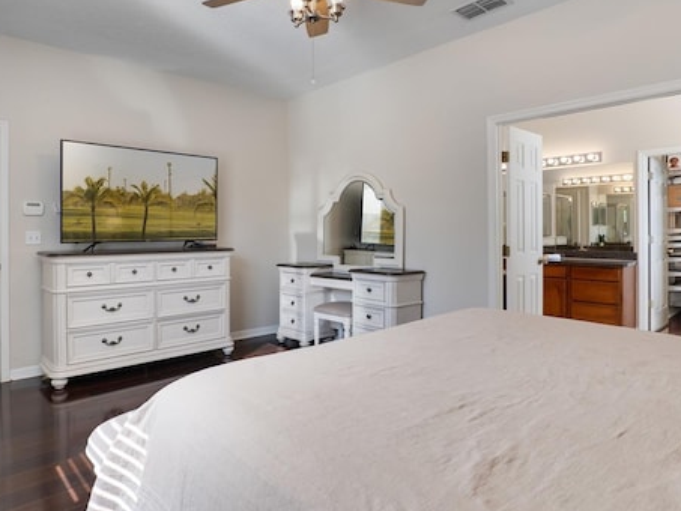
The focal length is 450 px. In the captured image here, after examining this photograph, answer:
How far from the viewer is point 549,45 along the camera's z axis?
126 inches

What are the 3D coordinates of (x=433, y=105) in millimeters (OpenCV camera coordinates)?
(769, -1269, 3842)

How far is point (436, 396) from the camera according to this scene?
48.7 inches

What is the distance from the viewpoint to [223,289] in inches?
160

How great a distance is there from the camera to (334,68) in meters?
4.16

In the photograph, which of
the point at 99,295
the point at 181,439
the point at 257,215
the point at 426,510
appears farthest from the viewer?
the point at 257,215

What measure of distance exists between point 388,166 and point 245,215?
5.40 ft

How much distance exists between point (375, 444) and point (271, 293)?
422cm

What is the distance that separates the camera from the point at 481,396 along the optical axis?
1254 millimetres

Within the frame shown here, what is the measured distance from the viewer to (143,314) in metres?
3.54

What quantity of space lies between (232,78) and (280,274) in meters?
2.05

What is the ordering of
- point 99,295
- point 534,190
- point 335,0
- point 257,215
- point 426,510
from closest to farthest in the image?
point 426,510
point 335,0
point 99,295
point 534,190
point 257,215

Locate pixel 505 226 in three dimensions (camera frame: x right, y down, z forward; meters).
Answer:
(1.26, -0.24, 3.64)

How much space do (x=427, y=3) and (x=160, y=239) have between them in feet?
9.39

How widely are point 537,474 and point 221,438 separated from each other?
62cm

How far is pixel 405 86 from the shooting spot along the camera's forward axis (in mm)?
4018

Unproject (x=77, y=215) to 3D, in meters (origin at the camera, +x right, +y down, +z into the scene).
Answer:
(-2.15, -0.32, 3.44)

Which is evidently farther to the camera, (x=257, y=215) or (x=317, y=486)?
(x=257, y=215)

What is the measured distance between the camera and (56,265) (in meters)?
3.09

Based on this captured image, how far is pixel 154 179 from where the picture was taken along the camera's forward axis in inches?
152

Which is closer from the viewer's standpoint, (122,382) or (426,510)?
(426,510)

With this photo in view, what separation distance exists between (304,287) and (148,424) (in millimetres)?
3246
